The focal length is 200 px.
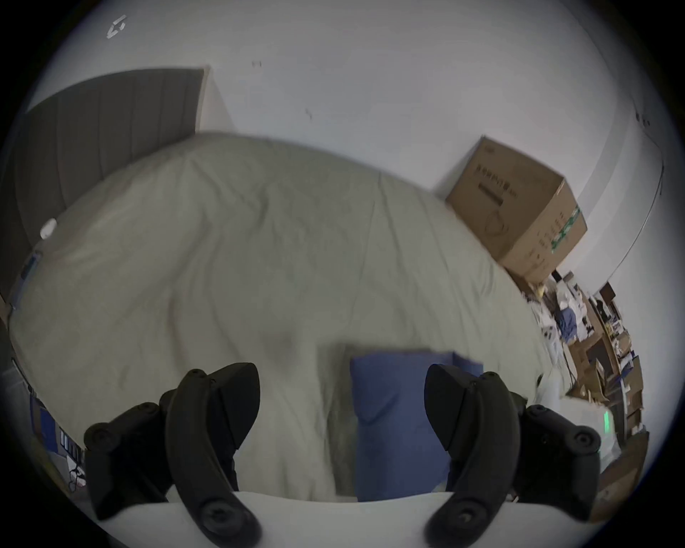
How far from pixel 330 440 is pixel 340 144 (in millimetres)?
1122

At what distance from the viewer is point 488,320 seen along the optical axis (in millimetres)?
386

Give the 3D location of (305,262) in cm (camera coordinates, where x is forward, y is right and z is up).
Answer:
(31.0, -5.8, 1.9)

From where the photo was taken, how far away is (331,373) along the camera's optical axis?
0.682 ft

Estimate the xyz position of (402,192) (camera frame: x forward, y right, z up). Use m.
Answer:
(0.783, 0.248, 0.344)

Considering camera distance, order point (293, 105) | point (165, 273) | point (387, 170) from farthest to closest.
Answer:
point (387, 170) → point (293, 105) → point (165, 273)

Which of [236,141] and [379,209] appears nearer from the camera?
[379,209]

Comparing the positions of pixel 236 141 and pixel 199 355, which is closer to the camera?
pixel 199 355

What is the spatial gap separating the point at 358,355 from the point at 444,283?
0.28 m

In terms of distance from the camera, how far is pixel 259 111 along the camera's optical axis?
0.73 meters

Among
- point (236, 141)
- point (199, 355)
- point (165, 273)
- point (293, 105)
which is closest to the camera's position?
point (199, 355)

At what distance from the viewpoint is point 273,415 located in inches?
6.12

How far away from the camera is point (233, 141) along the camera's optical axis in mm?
663

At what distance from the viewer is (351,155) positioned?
952 millimetres

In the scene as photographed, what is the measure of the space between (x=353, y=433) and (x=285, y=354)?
114 millimetres

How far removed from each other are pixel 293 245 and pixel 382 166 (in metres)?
0.92

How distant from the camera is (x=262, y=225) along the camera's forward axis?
0.34m

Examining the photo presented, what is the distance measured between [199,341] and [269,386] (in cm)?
8.9

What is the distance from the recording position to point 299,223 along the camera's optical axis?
0.38 meters

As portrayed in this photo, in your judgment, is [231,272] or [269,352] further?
[231,272]

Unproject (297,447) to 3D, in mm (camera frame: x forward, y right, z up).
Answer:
(142, -42, -161)

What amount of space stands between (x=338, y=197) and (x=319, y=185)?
0.252ft

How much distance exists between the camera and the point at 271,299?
0.24 meters
